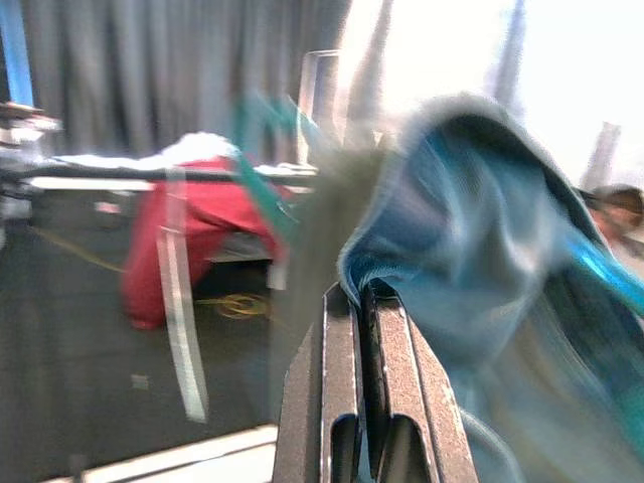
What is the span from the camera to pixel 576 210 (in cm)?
15.6

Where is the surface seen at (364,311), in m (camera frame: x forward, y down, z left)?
(0.090, 0.015, -0.009)

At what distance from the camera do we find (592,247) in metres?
0.16

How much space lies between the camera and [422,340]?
0.262 ft

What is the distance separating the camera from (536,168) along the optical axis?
0.14 meters

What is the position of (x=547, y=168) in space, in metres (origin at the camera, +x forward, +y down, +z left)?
(0.144, -0.026, -0.078)

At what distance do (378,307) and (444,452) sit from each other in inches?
1.26

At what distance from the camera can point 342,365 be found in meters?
0.07

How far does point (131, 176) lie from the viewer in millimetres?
605

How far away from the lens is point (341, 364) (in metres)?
0.07

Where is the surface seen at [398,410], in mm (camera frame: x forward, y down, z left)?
(68, 28, -12)

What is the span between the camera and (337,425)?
0.214ft

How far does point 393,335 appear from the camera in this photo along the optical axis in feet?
0.27
